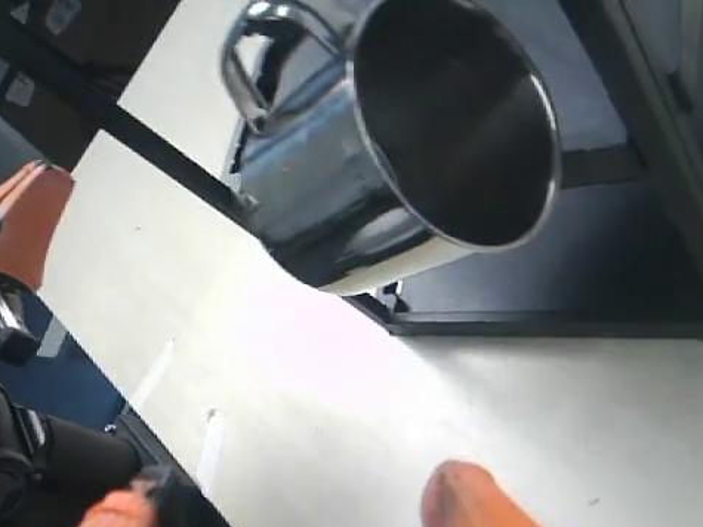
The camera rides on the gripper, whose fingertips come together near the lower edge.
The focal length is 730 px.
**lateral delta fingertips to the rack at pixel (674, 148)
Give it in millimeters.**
126 mm to the right, roughly.

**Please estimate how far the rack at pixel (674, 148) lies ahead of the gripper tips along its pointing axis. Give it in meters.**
0.157 m in the pointing direction.

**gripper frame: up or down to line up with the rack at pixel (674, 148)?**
You'd move up.

